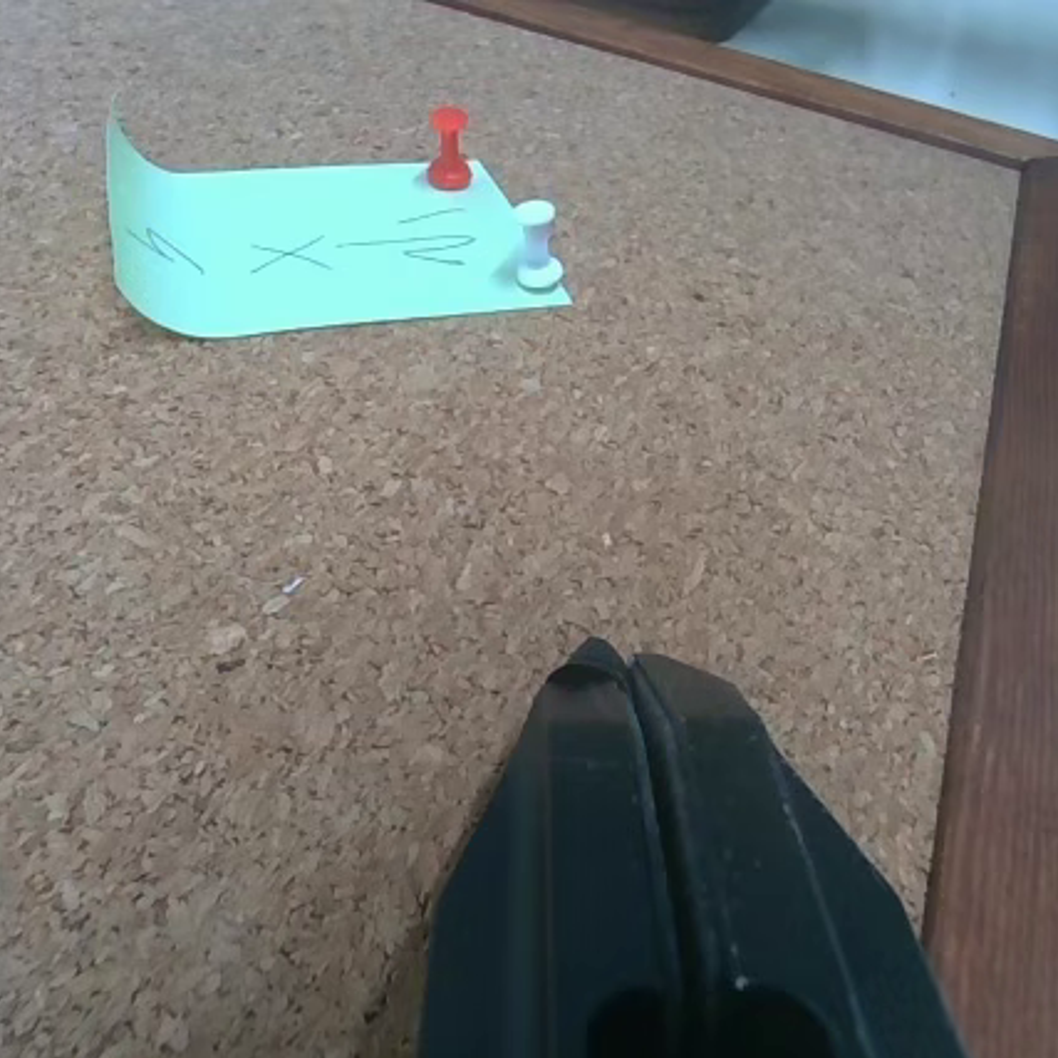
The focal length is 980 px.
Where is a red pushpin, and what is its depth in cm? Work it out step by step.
Position in the image: (452, 149)
Opposite edges: (448, 105), (448, 189)
Apparent span = 189 - 105 = 84 px
True span: about 1.5 cm
Distance = focal length * true span / apparent span = 980 * 1.5 / 84 = 17.5 cm
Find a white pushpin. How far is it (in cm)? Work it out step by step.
Position in the image: (536, 246)
Opposite edges: (538, 201), (538, 291)
Apparent span = 291 - 201 = 90 px
True span: about 1.4 cm
Distance = focal length * true span / apparent span = 980 * 1.4 / 90 = 15.2 cm
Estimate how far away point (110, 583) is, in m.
0.110
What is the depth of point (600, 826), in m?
0.072
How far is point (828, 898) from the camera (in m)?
0.066
